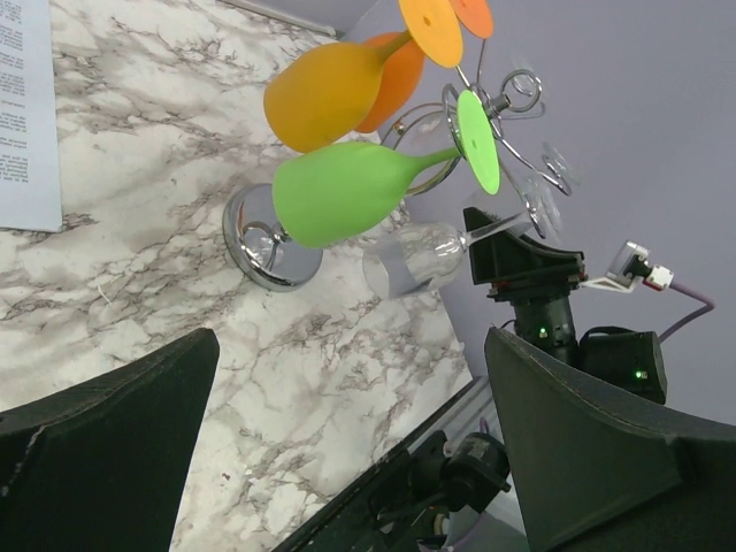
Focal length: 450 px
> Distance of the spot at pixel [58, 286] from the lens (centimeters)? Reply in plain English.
Maybe 39.8 cm.
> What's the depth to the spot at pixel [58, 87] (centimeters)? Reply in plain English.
The camera is 45.1 cm from the spot at pixel [58, 87].
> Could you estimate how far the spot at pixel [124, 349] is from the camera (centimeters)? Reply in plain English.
It's about 42.4 cm away.
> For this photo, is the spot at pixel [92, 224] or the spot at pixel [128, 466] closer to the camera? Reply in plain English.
Should be the spot at pixel [128, 466].
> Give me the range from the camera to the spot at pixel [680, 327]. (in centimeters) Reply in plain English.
66.6 cm.
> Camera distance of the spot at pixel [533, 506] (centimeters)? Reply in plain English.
Somewhere near 10.8 cm.
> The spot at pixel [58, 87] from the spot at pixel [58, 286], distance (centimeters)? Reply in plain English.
approx 21.1 cm
